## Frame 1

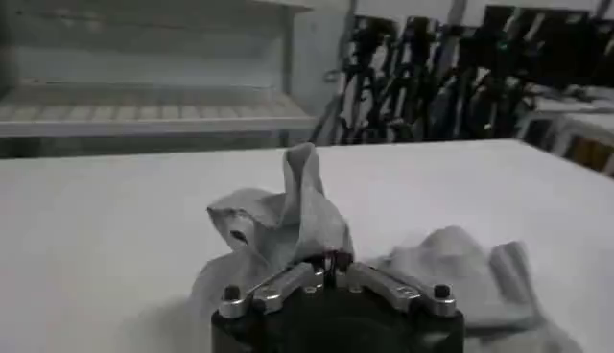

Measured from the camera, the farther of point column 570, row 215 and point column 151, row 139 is point column 151, row 139.
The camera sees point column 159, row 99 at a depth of 42.2 inches.
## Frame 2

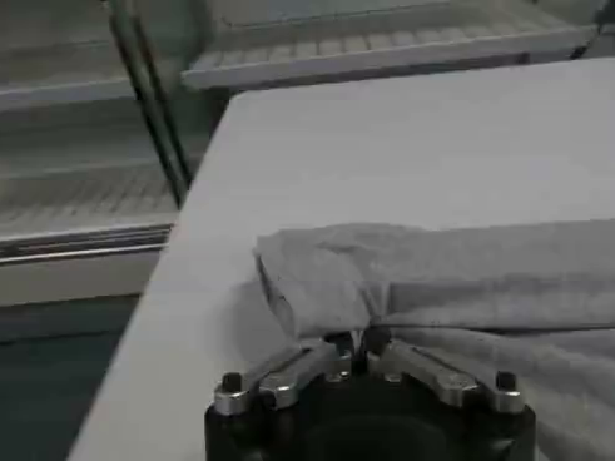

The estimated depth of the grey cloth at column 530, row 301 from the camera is 8.9 inches.
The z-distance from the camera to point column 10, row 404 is 45.3 inches.
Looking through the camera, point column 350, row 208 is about 13.2 inches away.
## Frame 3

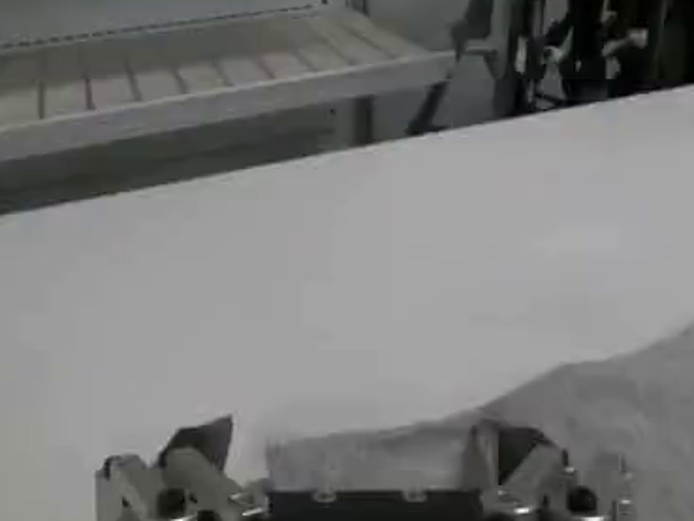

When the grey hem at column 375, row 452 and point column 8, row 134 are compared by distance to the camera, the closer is the grey hem at column 375, row 452.
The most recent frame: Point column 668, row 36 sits 51.0 inches from the camera.
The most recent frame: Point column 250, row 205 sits 15.2 inches from the camera.
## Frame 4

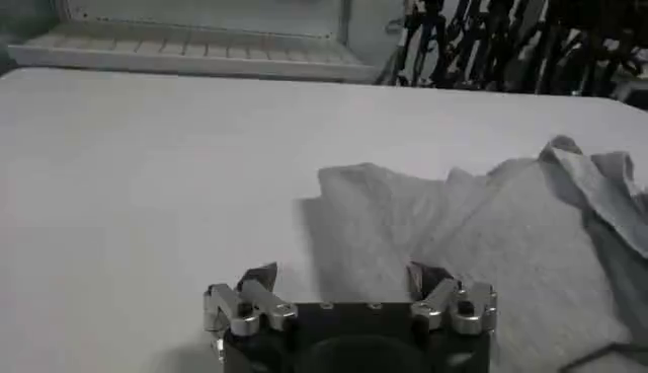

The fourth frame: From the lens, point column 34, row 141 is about 12.9 inches away.
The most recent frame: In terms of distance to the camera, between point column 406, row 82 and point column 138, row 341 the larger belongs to point column 406, row 82.
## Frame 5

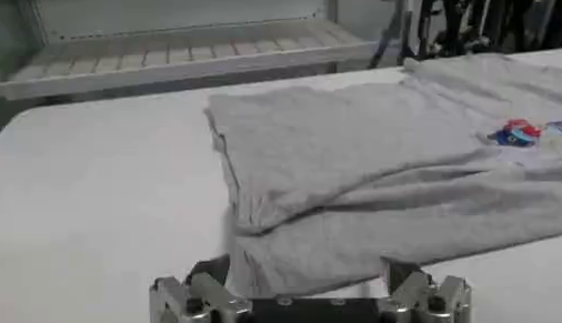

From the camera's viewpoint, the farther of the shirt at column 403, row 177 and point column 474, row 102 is point column 474, row 102.
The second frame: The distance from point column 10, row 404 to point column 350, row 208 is 49.7 inches.
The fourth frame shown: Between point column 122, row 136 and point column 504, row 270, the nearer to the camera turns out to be point column 504, row 270.
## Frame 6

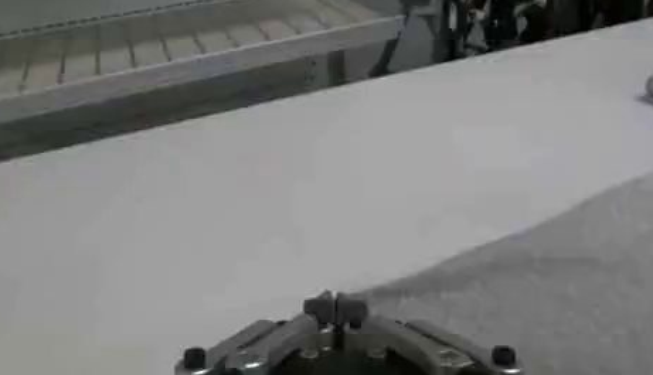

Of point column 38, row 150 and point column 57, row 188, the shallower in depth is point column 57, row 188.
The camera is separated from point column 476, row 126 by 15.1 inches.
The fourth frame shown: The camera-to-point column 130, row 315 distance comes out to 7.5 inches.
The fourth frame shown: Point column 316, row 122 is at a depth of 17.9 inches.
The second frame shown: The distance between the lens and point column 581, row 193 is 12.3 inches.
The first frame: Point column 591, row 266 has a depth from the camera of 16.6 inches.
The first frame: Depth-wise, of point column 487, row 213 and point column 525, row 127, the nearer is point column 487, row 213.
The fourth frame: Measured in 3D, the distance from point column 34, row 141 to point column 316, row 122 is 12.0 inches.
